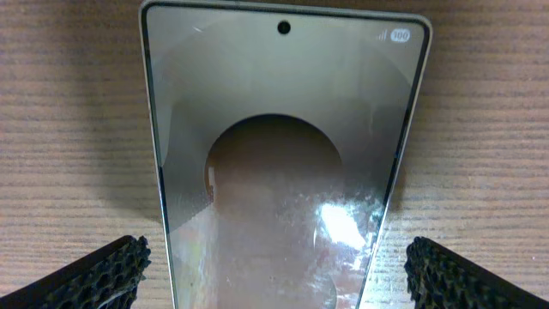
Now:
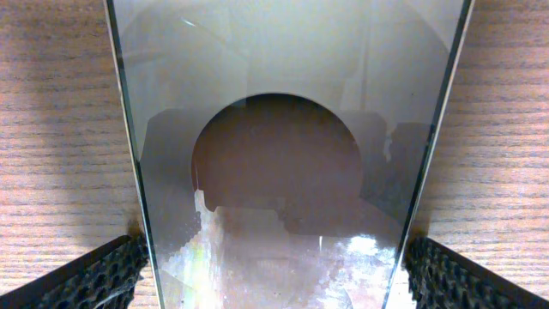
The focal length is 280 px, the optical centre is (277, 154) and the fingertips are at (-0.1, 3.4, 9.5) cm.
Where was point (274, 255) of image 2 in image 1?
[270, 245]
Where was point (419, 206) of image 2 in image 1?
[389, 206]
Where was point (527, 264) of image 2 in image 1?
[483, 257]
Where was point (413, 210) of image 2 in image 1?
[385, 209]
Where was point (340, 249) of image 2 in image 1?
[326, 240]
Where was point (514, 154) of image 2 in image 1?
[470, 165]
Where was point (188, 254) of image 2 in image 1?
[198, 243]
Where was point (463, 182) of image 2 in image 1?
[429, 186]
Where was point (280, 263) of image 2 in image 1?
[275, 253]
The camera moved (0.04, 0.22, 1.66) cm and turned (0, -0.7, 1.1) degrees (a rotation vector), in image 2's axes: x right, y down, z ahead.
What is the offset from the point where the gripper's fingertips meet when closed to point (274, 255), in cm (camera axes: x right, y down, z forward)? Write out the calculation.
Same point in image 1: (270, 245)
Lens distortion: small
Without the rotation = (270, 245) rotated by (0, 0.7, -1.1) degrees = (275, 245)
Shift in y = 245 - 255 = -10 px
Pixels from centre = 245 - 154 = 91 px
Depth = (focal length * move down - pixels from centre * move ahead) / shift = (280 * 0.22 - 91 * 1.66) / (-10) = (61.6 - 151.06) / (-10) = -89.46 / (-10) = 8.9 cm
Right of the camera = (x - centre x) * depth / focal length = (274 - 277) * 8.9 / 280 = -0.1 cm
Down from the camera = (y - centre y) * depth / focal length = (255 - 154) * 8.9 / 280 = 3.2 cm
From the fingertips = (right, down, depth) - fingertips = (-0.1, 3.2, 8.9) - (-0.1, 3.4, 9.5) = (0.0, -0.2, -0.6) cm
Would closing now pinch that exact spot? yes
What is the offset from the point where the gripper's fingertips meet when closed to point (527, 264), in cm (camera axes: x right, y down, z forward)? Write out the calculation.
Same point in image 1: (483, 257)
Lens distortion: small
Without the rotation = (483, 257) rotated by (0, 0.7, -1.1) degrees = (490, 254)
Shift in x = 490 - 527 = -37 px
Pixels from centre = 490 - 277 = 213 px
Depth = (focal length * move right - pixels from centre * move ahead) / shift = (280 * 0.04 - 213 * 1.66) / (-37) = (11.2 - 353.58) / (-37) = -342.38 / (-37) = 9.3 cm
Right of the camera = (x - centre x) * depth / focal length = (527 - 277) * 9.3 / 280 = 8.3 cm
Down from the camera = (y - centre y) * depth / focal length = (264 - 154) * 9.3 / 280 = 3.7 cm
From the fingertips = (right, down, depth) - fingertips = (8.3, 3.7, 9.3) - (-0.1, 3.4, 9.5) = (8.4, 0.3, -0.2) cm
Would closing now pinch that exact spot? no
